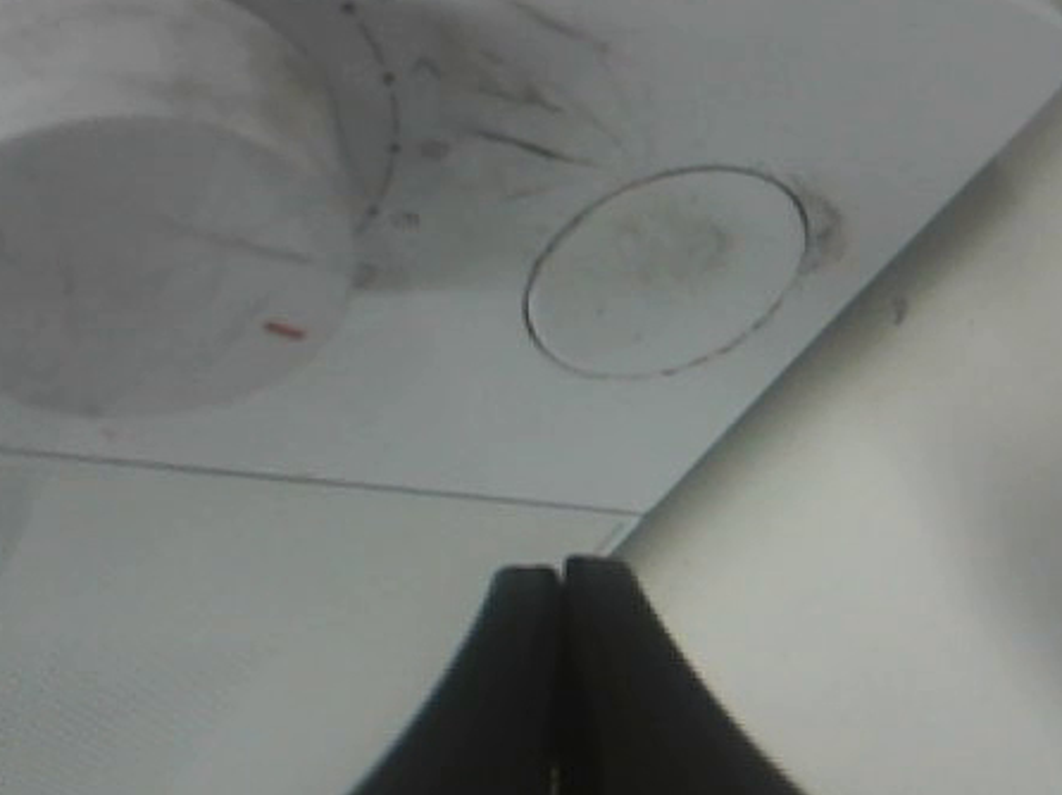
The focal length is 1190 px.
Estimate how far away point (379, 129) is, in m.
0.116
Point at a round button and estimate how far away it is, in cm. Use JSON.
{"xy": [667, 272], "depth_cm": 14.4}
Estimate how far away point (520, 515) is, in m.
0.178
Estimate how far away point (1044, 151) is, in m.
0.159
